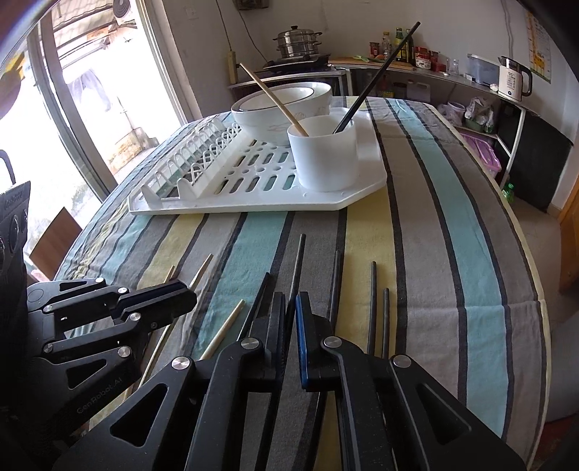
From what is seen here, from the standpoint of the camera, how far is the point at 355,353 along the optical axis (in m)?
0.07

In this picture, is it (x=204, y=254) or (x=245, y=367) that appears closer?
(x=245, y=367)

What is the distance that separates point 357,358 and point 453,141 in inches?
15.19

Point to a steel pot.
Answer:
(297, 42)

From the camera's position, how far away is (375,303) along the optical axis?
14.9 cm

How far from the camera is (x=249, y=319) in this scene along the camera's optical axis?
0.16 meters

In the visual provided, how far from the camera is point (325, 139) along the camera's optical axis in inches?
6.88

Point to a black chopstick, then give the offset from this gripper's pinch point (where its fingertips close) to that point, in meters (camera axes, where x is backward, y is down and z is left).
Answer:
(297, 268), offset (-0.050, -0.016, -0.007)

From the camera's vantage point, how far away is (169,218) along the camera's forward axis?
0.27 m

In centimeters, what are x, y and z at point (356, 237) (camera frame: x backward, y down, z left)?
(-19.1, -0.5, -6.1)

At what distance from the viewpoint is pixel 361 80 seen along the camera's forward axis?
106.1cm

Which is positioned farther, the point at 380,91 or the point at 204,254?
the point at 380,91

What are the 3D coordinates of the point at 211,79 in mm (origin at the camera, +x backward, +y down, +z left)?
(-994, -961, 451)

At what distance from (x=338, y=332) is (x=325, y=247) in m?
0.07

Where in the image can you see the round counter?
(528, 275)

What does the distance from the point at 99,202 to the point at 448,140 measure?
131.9 centimetres

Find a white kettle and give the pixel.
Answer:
(512, 78)

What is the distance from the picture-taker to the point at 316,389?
6.5 cm

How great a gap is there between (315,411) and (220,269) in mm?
143

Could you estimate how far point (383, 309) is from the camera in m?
0.15

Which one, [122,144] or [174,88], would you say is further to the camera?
[122,144]
